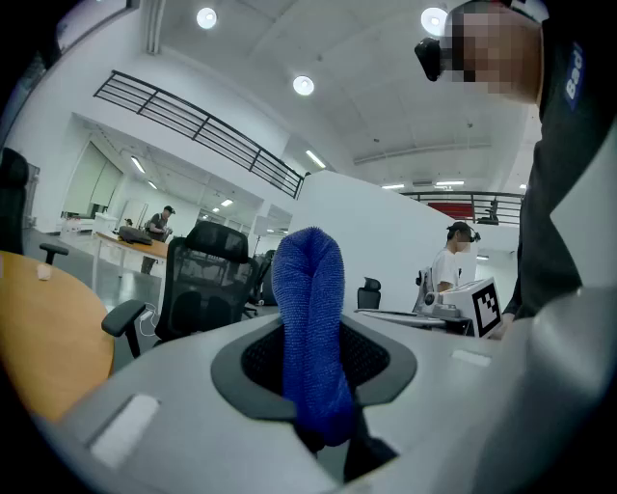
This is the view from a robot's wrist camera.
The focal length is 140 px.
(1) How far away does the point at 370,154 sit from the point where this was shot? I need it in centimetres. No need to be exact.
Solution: 517 cm
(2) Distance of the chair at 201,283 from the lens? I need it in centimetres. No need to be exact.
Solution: 64 cm
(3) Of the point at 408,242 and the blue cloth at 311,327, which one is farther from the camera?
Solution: The point at 408,242
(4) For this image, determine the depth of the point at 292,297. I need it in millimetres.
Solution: 94 mm
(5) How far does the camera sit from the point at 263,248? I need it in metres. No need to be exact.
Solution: 6.61 m
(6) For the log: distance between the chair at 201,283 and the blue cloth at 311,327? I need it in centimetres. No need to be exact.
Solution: 81 cm
